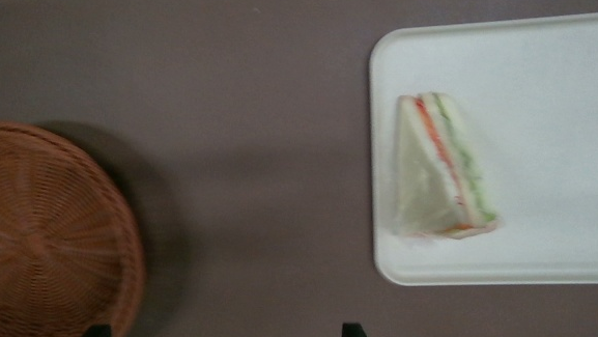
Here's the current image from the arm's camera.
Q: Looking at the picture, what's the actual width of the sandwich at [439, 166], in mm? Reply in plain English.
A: The sandwich at [439, 166]: about 82 mm.
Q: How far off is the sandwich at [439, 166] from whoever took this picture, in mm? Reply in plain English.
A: I'd estimate 412 mm.
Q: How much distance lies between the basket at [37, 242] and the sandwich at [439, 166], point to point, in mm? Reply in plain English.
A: My estimate is 466 mm.
